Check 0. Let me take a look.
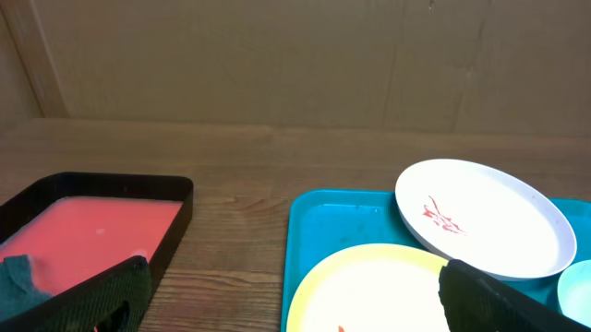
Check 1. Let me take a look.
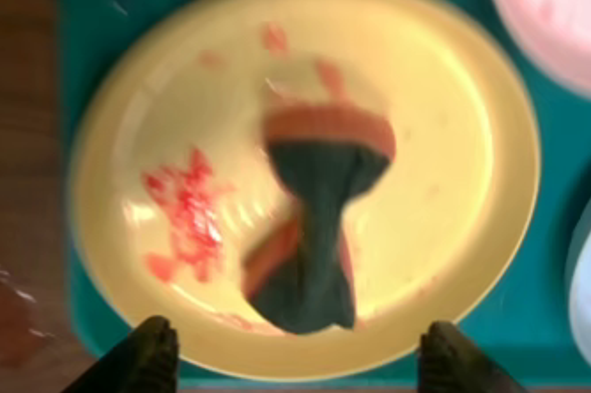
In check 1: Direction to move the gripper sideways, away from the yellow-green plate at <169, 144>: right.
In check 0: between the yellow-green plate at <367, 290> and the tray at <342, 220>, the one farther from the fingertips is the tray.
